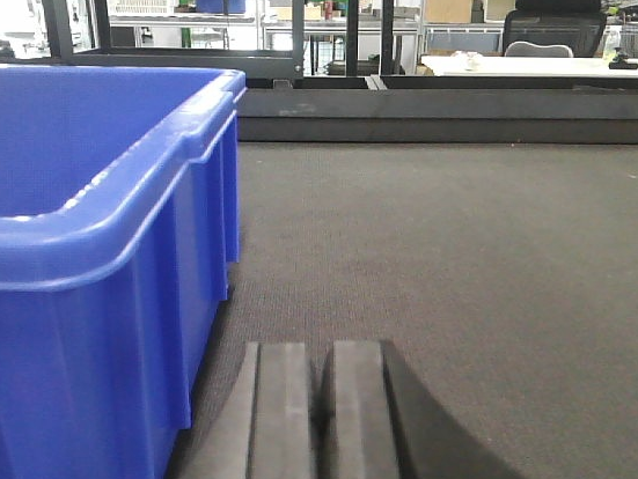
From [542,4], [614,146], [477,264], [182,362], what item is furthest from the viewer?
[542,4]

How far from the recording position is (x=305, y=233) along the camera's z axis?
58.9 centimetres

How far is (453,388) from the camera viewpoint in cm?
35.9

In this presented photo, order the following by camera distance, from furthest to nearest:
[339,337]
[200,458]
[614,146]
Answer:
[614,146]
[339,337]
[200,458]

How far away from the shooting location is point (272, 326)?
422mm

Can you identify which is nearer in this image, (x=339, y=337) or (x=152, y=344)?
(x=152, y=344)

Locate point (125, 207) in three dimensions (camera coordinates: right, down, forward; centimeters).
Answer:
(-6.1, -1.0, 18.0)

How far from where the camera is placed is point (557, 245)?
56.5cm

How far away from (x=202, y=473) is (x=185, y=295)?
0.739 ft

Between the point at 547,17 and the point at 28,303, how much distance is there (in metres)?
3.276

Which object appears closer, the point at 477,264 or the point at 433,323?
the point at 433,323

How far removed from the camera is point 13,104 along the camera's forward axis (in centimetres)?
45.0

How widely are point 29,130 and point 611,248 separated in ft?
1.749

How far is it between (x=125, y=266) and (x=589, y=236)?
20.51 inches

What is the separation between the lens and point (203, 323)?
36.3 centimetres

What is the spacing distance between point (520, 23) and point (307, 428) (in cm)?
332.3

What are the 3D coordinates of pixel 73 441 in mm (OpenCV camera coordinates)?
(-83, 68, 196)

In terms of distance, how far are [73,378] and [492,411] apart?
0.245 meters

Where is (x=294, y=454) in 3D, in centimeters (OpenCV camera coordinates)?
(-0.3, 3.0, 8.2)

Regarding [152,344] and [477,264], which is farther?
[477,264]

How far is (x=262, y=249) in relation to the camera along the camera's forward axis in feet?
1.813

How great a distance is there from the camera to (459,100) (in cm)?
93.5

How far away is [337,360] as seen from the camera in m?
0.103
